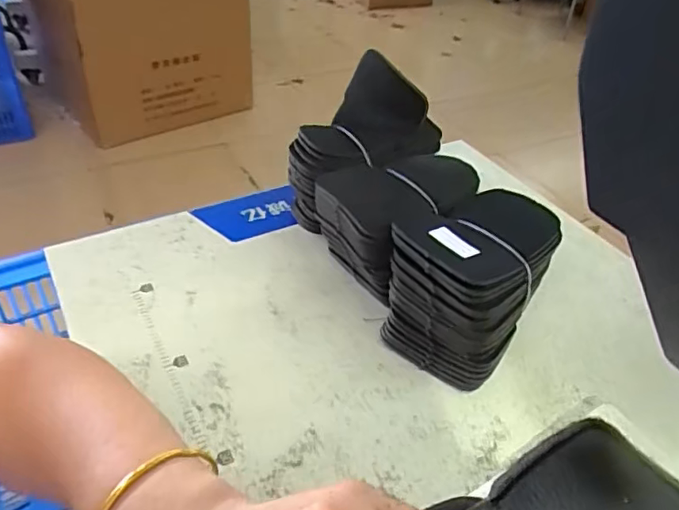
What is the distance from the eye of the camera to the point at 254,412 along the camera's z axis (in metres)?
0.447

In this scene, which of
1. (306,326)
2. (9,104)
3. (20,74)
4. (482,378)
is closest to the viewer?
(482,378)

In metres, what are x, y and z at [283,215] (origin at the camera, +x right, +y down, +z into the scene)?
(-0.062, -0.043, 0.634)

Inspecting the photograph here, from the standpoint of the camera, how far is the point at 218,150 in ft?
6.854

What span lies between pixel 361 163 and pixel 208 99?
6.133 ft

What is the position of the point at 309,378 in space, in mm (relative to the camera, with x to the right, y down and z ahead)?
(-25, 101, 467)

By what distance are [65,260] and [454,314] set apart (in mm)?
380

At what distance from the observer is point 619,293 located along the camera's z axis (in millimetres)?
565

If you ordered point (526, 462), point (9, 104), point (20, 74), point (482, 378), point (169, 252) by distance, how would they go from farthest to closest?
point (20, 74), point (9, 104), point (169, 252), point (482, 378), point (526, 462)

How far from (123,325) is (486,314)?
1.006 feet

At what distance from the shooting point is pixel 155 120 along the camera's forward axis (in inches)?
86.55

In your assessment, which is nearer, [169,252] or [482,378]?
[482,378]

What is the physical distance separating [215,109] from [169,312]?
6.331ft

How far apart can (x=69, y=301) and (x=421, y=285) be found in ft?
1.032

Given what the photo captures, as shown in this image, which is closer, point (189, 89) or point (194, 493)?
point (194, 493)

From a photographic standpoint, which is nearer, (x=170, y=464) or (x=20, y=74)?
(x=170, y=464)

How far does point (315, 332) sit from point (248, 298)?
71mm

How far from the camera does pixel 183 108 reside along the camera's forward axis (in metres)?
2.207

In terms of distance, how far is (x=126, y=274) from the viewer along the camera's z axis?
54.9cm

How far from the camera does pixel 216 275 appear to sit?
0.556m

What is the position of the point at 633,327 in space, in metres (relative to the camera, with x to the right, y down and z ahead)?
(0.264, 0.065, 0.511)

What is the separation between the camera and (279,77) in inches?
100.79

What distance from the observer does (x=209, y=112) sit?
229.1cm
